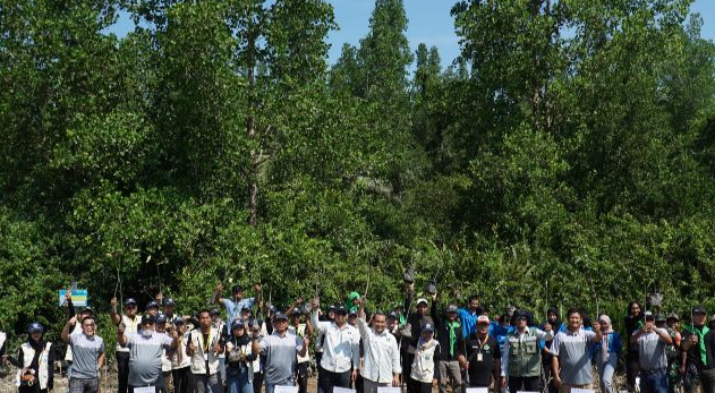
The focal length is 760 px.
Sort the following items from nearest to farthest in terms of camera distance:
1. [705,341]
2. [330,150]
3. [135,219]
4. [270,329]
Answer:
[705,341] → [270,329] → [135,219] → [330,150]

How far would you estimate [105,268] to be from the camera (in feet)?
51.0

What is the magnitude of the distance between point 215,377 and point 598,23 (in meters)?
14.6

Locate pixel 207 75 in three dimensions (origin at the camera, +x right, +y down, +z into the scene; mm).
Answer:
(-3108, -2520, 15942)

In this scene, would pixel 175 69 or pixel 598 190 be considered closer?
pixel 175 69

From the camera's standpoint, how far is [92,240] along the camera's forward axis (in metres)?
15.4

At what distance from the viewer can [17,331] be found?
1449cm

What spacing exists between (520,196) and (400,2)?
24.0m

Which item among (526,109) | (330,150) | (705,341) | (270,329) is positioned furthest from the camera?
(526,109)

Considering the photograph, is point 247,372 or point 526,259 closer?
point 247,372

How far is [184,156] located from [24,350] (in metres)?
8.40

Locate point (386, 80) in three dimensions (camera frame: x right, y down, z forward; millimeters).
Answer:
(1317, -5152, 34016)

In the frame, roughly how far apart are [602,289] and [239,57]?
9.58 metres

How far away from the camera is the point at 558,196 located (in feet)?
63.1

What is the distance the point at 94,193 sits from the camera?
1640 cm

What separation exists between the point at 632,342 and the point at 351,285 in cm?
702

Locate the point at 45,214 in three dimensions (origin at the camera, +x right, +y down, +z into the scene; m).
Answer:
(-6.80, 0.40, 16.75)

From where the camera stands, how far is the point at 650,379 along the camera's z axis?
30.2 ft

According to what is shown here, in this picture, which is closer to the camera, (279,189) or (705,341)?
(705,341)

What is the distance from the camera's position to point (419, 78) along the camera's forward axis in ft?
98.7

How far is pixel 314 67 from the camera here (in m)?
18.6

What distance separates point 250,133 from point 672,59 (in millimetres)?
11770

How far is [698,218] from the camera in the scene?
17200mm
